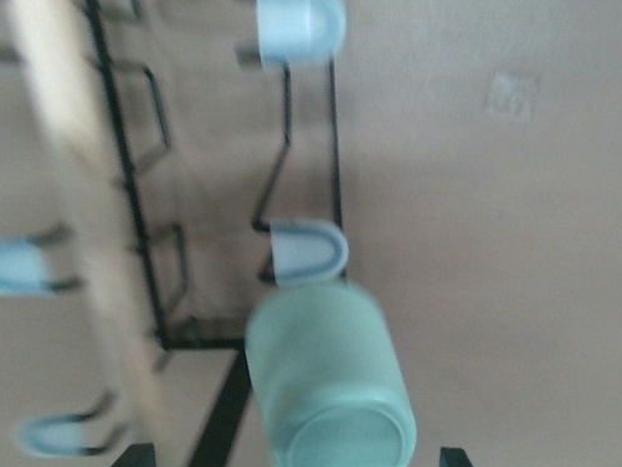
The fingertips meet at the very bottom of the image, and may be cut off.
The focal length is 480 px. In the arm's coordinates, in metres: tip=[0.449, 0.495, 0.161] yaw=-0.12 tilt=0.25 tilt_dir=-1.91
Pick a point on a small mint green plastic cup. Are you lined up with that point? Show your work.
Small mint green plastic cup: at (325, 376)
Going straight down, the gripper lands at: (306, 427)
Offset right in the picture ≈ 0.007 m
Offset up in the picture ≈ 0.016 m
Picture right, in the arm's axes = (cos(yaw), sin(yaw)) = (cos(-0.12), sin(-0.12)) = (0.993, -0.120)
Picture up, in the arm's axes = (-sin(yaw), cos(yaw)) = (0.120, 0.993)
Move = offset right × picture right + offset up × picture up = 0.007 × (0.993, -0.120) + 0.016 × (0.120, 0.993) = (0.009, 0.015) m
New position = tip + move = (0.449, 0.495) + (0.009, 0.015) = (0.458, 0.510) m
Distance to move = √(0.009² + 0.015²) = 0.017 m
Lined up (within 0.02 m)? 0.017 < 0.02, so yes
